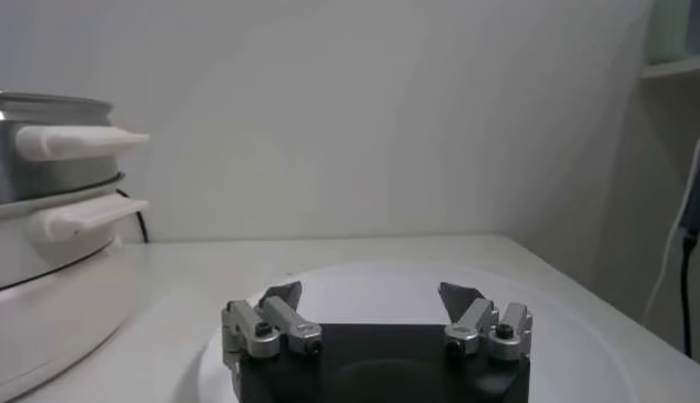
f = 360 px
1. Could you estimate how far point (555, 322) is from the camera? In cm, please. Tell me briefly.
Point (555, 322) is at a depth of 32.7 centimetres.
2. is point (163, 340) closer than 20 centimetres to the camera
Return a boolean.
False
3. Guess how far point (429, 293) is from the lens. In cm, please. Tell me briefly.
From where the picture was taken, point (429, 293) is about 41.5 centimetres away.
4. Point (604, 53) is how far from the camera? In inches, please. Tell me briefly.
Point (604, 53) appears at a camera distance of 23.6 inches.
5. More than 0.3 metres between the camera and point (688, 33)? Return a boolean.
True
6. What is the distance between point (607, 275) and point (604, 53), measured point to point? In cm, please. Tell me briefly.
Point (604, 53) lies at a distance from point (607, 275) of about 40.8 centimetres.
